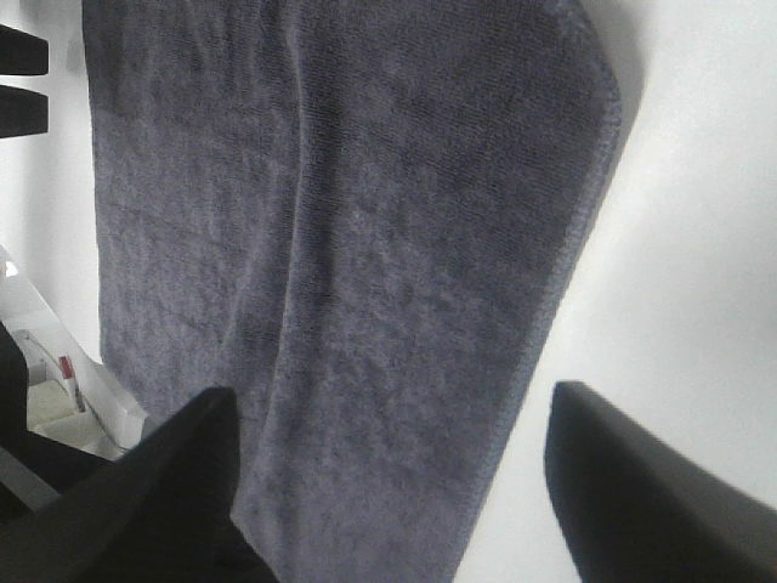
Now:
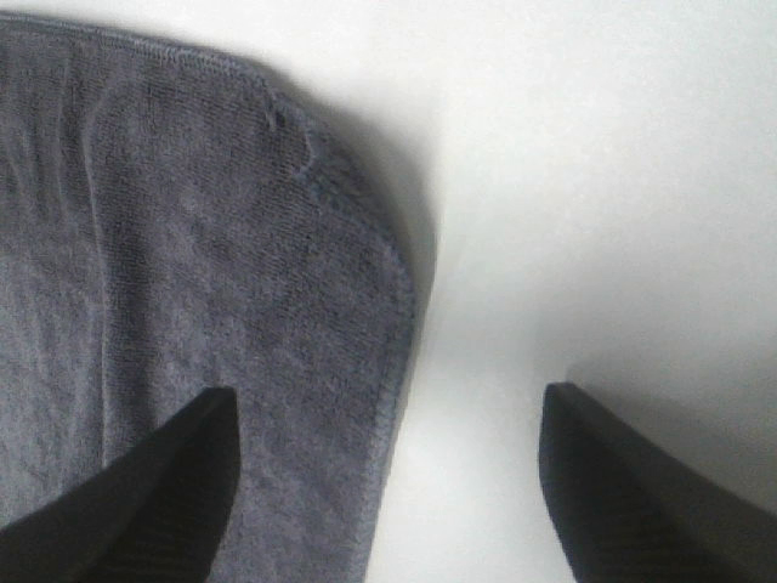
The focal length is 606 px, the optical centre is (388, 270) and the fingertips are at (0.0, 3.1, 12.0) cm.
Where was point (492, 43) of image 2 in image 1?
out of view
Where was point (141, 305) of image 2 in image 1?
[332, 162]
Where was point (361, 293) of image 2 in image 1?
[563, 132]
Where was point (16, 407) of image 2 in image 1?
[179, 268]
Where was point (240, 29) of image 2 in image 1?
out of view
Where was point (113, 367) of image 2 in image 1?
[306, 214]
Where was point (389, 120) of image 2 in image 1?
out of view
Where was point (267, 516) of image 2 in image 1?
[441, 334]
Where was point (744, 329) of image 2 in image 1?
out of view
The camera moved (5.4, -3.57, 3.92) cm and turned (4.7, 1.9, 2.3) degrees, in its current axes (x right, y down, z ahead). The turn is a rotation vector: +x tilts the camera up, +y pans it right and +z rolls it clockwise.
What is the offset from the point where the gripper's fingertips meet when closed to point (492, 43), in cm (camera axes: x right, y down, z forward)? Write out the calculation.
Same point in image 1: out of view, so can't triangulate
Depth by eye: about 12.6 cm
Right of the camera = (x - centre x) * depth / focal length = (492 - 388) * 12.6 / 606 = 2.2 cm
Down from the camera = (y - centre y) * depth / focal length = (43 - 270) * 12.6 / 606 = -4.7 cm
Offset = (right, down, depth) - fingertips = (2.2, -4.7, 12.6) - (0.0, 3.1, 12.0) = (2.2, -7.8, 0.6) cm
Is that point where the fingertips would close? no
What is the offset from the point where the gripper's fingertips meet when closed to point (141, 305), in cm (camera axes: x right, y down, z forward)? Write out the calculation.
Same point in image 1: (332, 162)
Lens distortion: small
Without the rotation = (332, 162) rotated by (-4.7, -1.9, -2.3) degrees = (309, 215)
Parallax in x = 309 - 141 = 168 px
Pixels from centre = 309 - 388 = -79 px
Depth = (focal length * move right - pixels from centre * move ahead) / parallax = (606 * 5.4 - (-79) * 3.92) / 168 = (3272.4 - (-309.68)) / 168 = 3582.08 / 168 = 21.3 cm
Right of the camera = (x - centre x) * depth / focal length = (141 - 388) * 21.3 / 606 = -8.7 cm
Down from the camera = (y - centre y) * depth / focal length = (305 - 270) * 21.3 / 606 = 1.2 cm
Offset = (right, down, depth) - fingertips = (-8.7, 1.2, 21.3) - (0.0, 3.1, 12.0) = (-8.7, -1.9, 9.3) cm
Is that point where the fingertips would close? no
